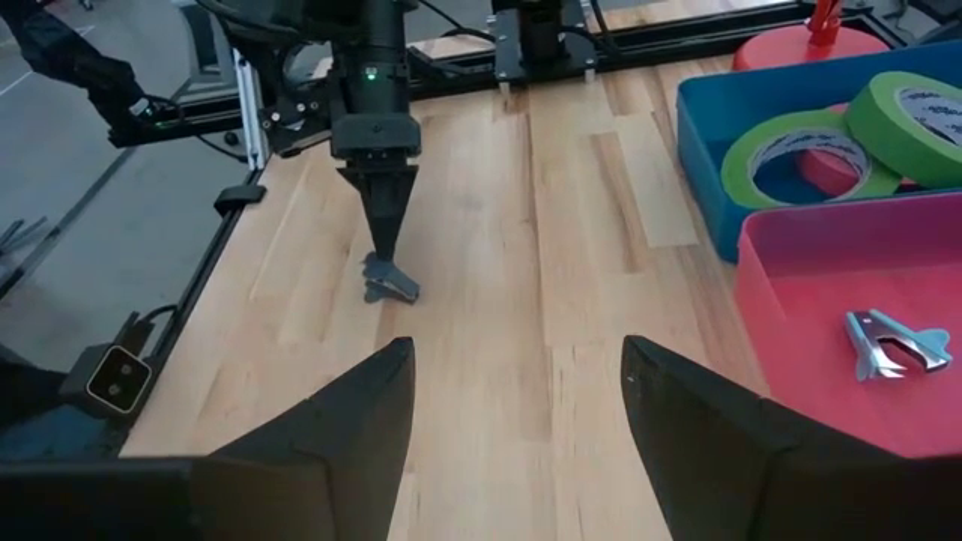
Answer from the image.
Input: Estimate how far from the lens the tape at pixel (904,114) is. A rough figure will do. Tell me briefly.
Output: It's roughly 0.35 meters from the lens.
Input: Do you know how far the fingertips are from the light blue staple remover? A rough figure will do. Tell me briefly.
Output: 0.32 meters from the fingertips.
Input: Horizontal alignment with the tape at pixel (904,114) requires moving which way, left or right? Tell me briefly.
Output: The tape at pixel (904,114)? right.
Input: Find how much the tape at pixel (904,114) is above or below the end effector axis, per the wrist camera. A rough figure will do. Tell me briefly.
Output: I'd say 0.04 meters up.
